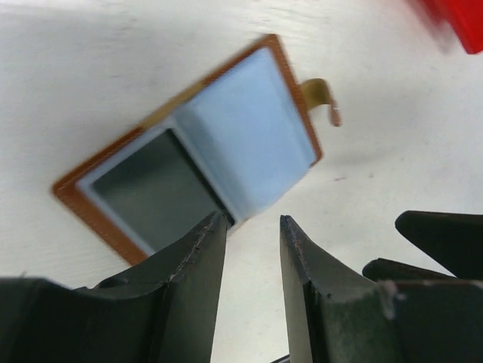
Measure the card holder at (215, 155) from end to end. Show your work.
Actual size ≈ 18.0 cm
Opposite edges: (101, 237), (322, 79)
Size in the image = √((322 - 101)² + (237 - 79)²) = 272 px
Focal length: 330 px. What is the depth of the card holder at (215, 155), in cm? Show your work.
Distance = focal length × actual size / size in the image = 330 × 18.0 / 272 = 21.8 cm
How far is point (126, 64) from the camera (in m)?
0.173
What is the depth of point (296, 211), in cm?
27.8
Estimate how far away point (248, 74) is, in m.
0.205
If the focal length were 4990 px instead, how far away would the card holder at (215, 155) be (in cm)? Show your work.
Distance = focal length × actual size / size in the image = 4990 × 18.0 / 272 = 330.2 cm
